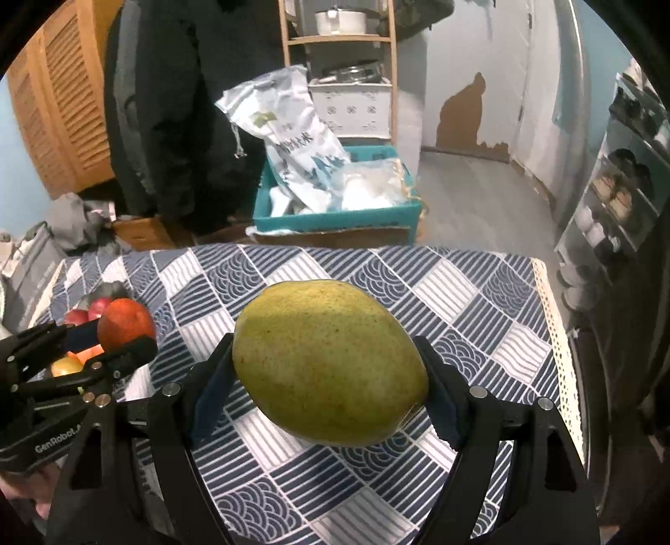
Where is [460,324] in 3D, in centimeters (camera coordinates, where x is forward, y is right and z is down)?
(30.9, 18.4, 7.1)

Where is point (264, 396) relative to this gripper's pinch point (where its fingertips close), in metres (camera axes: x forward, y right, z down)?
(-0.047, -0.022, 0.008)

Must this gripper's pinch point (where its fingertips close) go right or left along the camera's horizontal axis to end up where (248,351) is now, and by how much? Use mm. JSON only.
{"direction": "left", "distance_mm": 28}

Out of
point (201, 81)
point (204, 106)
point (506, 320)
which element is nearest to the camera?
point (506, 320)

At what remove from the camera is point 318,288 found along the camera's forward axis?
0.306ft

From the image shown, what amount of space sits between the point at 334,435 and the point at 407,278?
30.3 cm

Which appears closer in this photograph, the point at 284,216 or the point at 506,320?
the point at 506,320

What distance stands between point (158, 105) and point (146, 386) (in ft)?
1.79

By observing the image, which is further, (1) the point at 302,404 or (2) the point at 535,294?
(2) the point at 535,294

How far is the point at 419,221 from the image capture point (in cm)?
51.7

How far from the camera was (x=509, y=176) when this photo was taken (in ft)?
3.98

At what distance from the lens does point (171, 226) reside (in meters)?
0.84

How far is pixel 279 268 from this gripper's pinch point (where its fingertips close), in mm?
258

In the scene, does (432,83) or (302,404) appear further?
(432,83)

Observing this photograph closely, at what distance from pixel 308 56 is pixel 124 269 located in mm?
873

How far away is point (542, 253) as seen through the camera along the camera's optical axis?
83.0 centimetres

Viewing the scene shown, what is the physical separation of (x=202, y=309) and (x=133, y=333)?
0.22 meters

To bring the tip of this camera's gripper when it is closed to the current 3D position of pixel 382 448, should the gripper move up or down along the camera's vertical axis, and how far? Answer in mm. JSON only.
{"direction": "down", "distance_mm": 154}

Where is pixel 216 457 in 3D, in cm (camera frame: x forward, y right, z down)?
(21.9, -12.3, 21.1)

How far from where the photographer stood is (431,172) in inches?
49.01

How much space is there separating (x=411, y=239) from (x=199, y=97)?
0.59 metres

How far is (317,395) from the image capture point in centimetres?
7.5

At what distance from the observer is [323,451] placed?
9.05 inches

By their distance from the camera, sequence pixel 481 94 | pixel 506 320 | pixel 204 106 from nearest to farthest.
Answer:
pixel 506 320 < pixel 204 106 < pixel 481 94

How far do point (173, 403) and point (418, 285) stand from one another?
0.34m

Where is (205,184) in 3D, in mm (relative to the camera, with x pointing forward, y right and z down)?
(635, -329, -241)

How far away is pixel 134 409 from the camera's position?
2.36 inches
